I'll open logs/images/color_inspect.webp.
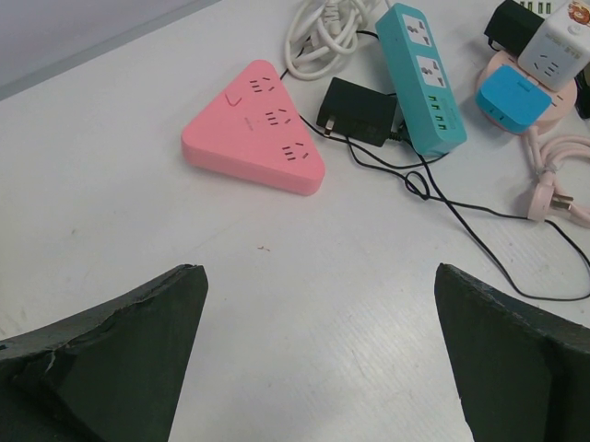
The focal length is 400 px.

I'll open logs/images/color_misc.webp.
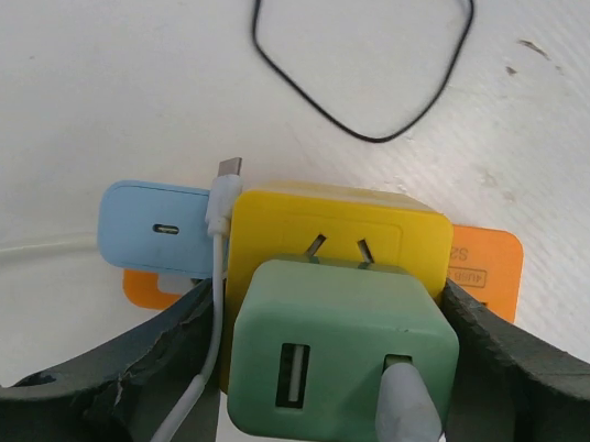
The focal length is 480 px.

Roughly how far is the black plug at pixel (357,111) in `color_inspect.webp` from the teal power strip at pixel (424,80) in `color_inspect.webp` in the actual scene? Roughly 7.3 cm.
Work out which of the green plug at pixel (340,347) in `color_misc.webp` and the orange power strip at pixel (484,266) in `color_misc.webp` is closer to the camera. The green plug.
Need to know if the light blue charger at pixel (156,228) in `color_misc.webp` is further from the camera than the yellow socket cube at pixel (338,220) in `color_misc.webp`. Yes.
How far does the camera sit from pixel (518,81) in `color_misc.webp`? Roughly 22.5 cm.
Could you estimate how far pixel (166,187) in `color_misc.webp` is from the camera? Roughly 15.2 cm.
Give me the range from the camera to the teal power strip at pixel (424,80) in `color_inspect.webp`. Roughly 38.8 cm.
